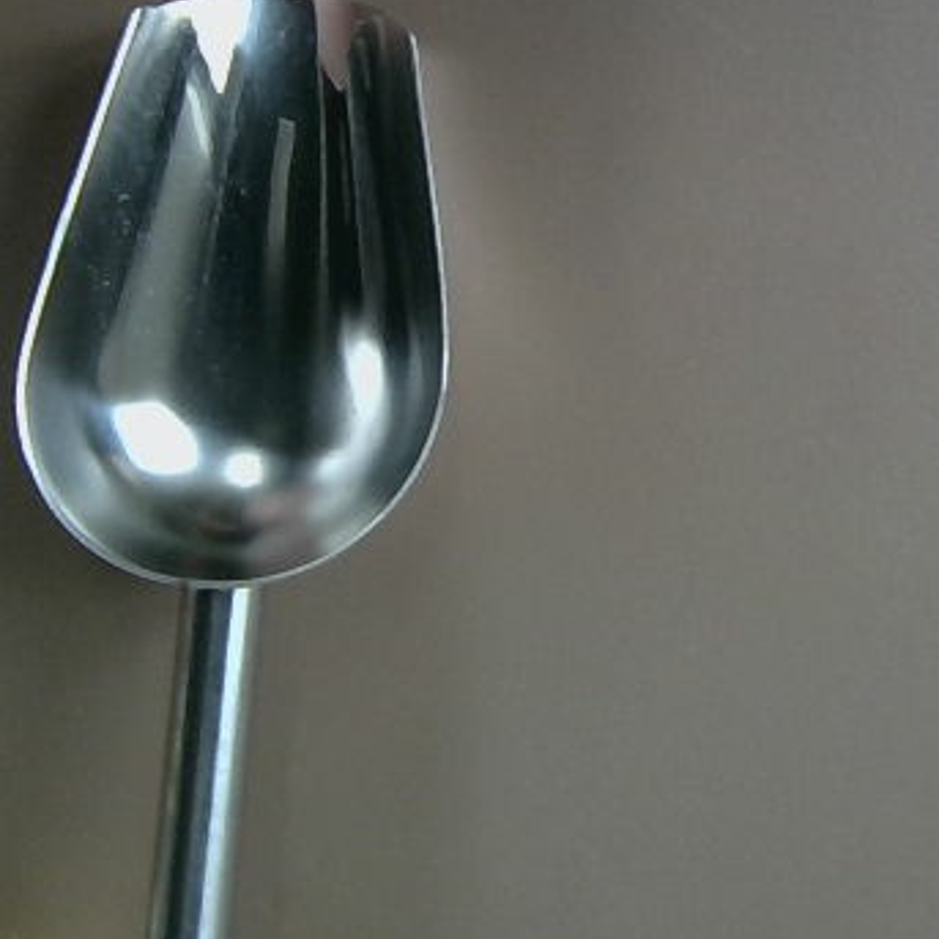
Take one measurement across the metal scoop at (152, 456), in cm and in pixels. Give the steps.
True size ≈ 8.5 cm
Edges: (18, 418), (376, 520)
Size in the image = sqrt((376 - 18)^2 + (520 - 418)^2) = 372 px
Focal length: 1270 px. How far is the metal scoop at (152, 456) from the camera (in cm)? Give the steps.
Distance from the camera = focal length * true size / size in the image = 1270 * 8.5 / 372 = 29.0 cm
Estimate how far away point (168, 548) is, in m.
0.294
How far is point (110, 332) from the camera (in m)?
0.301
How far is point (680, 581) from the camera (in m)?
0.337
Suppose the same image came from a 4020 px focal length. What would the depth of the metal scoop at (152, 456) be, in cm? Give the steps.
Distance from the camera = focal length * true size / size in the image = 4020 * 8.5 / 372 = 91.9 cm
